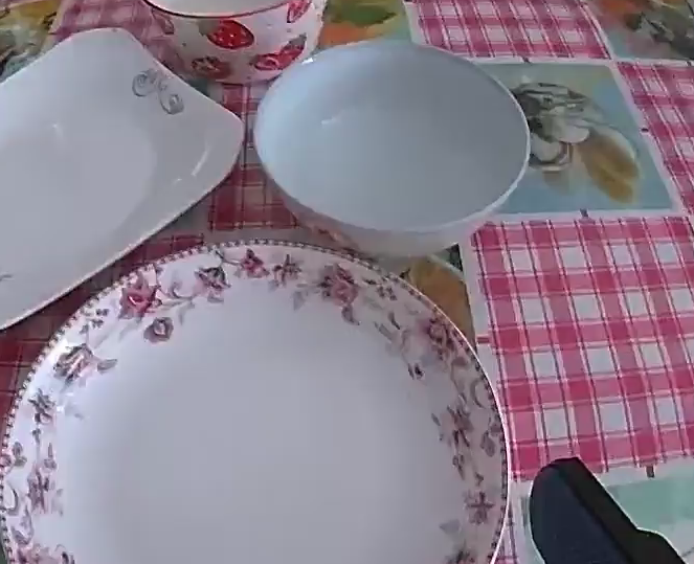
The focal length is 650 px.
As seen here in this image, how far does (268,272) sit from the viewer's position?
0.257 metres

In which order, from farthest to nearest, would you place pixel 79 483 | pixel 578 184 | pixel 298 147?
pixel 578 184 > pixel 298 147 > pixel 79 483

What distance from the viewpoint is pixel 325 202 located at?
0.879 ft

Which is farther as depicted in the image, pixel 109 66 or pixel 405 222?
pixel 109 66

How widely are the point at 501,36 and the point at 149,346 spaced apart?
0.285 meters

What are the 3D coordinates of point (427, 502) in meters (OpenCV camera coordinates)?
(0.030, 0.078, 0.218)

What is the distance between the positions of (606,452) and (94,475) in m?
0.199

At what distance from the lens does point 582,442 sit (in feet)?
0.782

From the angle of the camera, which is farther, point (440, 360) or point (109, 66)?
point (109, 66)

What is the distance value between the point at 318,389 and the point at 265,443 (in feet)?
0.096

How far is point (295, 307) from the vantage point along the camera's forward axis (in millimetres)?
260

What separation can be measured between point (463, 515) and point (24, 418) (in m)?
0.162

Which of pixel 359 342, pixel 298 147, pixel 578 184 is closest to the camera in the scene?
pixel 359 342

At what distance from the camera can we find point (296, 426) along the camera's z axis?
9.31 inches

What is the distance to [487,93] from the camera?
0.907 ft

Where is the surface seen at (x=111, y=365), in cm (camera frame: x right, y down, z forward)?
(-9.3, 3.4, 24.2)

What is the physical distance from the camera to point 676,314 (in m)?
0.271

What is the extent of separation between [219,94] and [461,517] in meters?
0.261

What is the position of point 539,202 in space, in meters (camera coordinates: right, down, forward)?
(0.096, -0.038, 0.305)

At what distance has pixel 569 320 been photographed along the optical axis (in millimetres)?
270

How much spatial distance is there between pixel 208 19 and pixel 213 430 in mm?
197

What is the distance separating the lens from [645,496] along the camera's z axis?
0.225 m

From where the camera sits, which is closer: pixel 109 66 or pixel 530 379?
pixel 530 379
